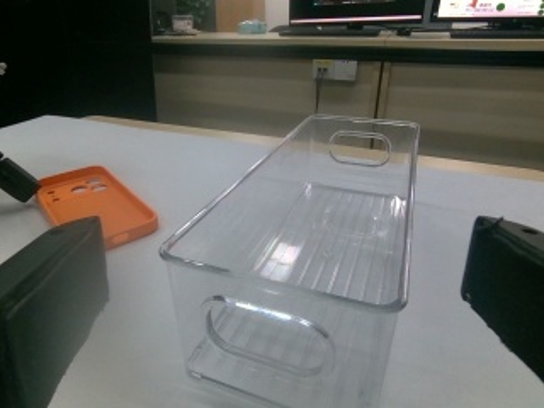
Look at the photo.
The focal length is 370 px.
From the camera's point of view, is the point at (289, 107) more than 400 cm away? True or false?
False.
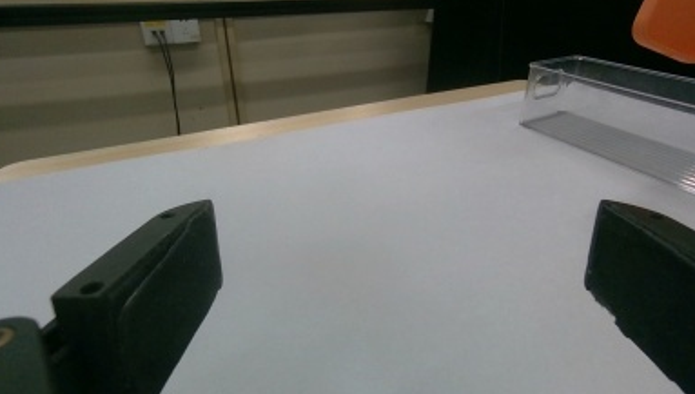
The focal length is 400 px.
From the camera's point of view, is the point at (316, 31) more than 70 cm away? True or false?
True.
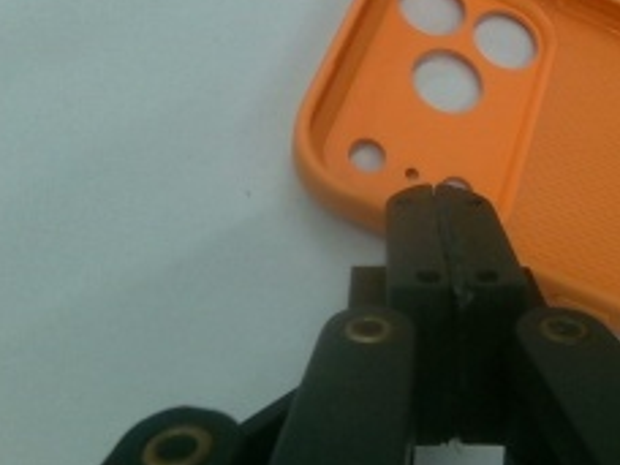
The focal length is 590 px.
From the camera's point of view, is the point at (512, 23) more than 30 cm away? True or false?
False.
